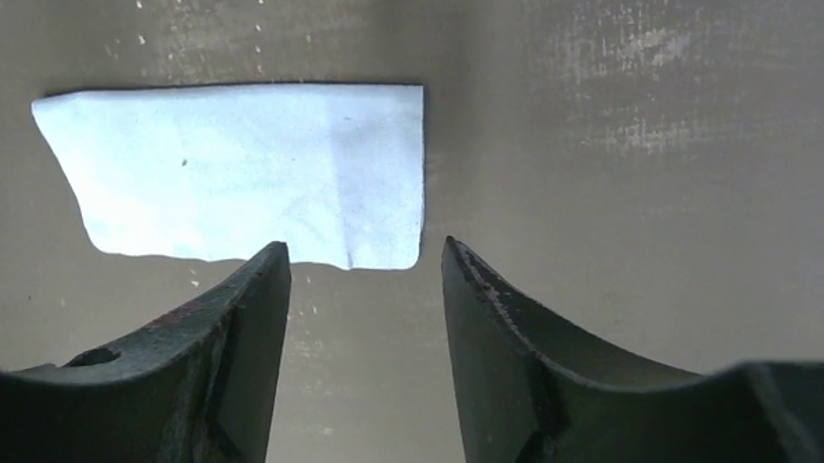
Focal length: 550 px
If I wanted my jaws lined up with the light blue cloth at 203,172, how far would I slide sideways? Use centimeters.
left: 6.2

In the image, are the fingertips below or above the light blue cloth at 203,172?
below

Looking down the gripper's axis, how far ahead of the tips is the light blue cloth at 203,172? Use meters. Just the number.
0.052

